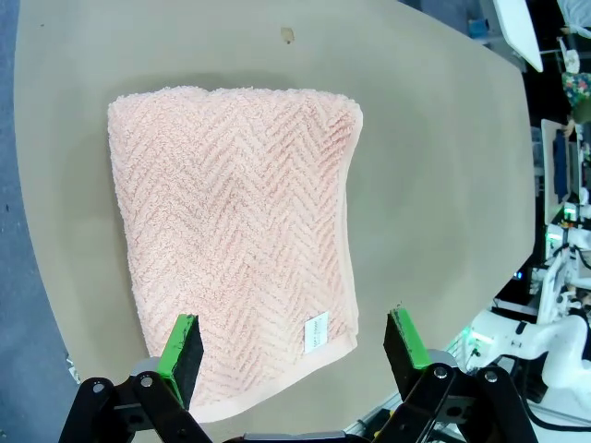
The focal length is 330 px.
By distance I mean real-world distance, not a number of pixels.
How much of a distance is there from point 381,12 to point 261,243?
14.31 inches

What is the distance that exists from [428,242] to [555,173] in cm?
184.6

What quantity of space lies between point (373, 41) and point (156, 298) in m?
0.387

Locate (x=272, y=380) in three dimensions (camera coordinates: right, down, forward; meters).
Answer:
(-0.020, 0.141, 0.285)

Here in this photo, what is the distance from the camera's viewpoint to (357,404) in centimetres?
41.9

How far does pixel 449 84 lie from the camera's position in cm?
49.9

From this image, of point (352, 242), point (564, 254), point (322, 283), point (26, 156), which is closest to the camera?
point (26, 156)

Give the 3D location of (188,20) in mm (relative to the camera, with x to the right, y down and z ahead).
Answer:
(-92, -180, 244)

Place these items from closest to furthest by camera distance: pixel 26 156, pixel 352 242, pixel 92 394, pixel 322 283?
pixel 92 394 < pixel 26 156 < pixel 322 283 < pixel 352 242

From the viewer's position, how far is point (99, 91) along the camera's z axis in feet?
0.690

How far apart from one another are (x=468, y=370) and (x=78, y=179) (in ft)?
3.895

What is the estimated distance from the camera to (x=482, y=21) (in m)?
2.303

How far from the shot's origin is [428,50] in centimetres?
46.0

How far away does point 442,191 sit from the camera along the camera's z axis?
1.625 feet

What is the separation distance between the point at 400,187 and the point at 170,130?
31.1cm

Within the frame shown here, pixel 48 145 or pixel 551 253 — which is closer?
pixel 48 145

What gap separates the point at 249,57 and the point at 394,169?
233 millimetres

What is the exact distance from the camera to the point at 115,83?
0.711ft

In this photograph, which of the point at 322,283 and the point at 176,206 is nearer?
the point at 176,206

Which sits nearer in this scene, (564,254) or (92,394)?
(92,394)

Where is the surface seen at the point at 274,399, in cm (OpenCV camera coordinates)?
(-2.1, 18.8, 33.2)

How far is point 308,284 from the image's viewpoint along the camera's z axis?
30.3 centimetres

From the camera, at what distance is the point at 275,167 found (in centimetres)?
26.7
